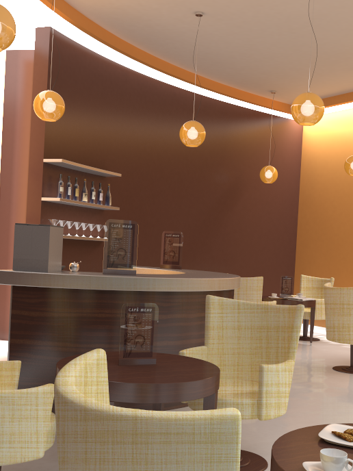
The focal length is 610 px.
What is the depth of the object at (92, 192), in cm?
774.5
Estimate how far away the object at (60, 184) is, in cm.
712.6
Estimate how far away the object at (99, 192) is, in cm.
788.6
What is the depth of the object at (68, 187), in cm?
728.6
